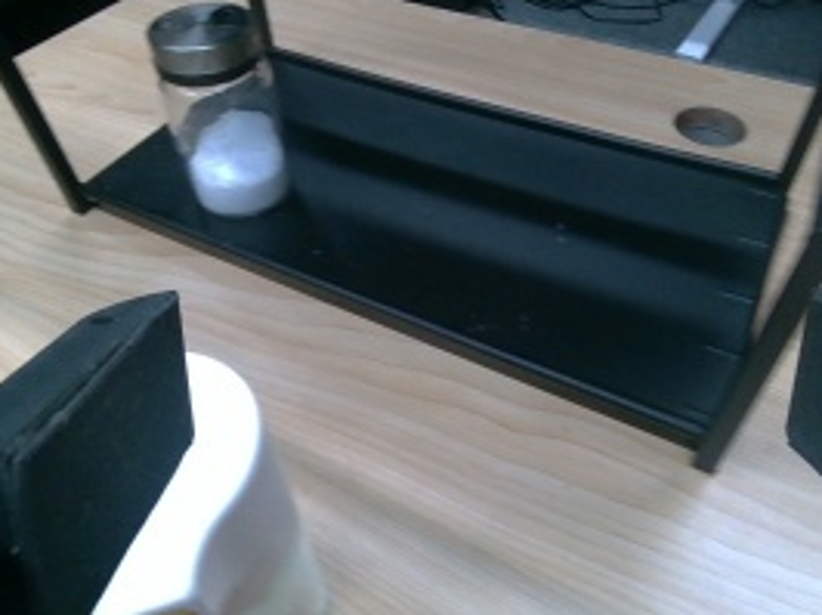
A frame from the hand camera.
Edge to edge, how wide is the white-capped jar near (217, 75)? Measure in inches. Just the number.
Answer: 2.2
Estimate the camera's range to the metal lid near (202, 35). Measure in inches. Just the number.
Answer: 13.0
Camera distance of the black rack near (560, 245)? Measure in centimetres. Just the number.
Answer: 37.1
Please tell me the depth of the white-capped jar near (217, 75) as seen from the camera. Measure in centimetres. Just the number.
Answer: 33.2
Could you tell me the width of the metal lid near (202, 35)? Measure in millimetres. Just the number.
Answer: 52
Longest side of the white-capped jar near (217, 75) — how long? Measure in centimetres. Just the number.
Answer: 11.5
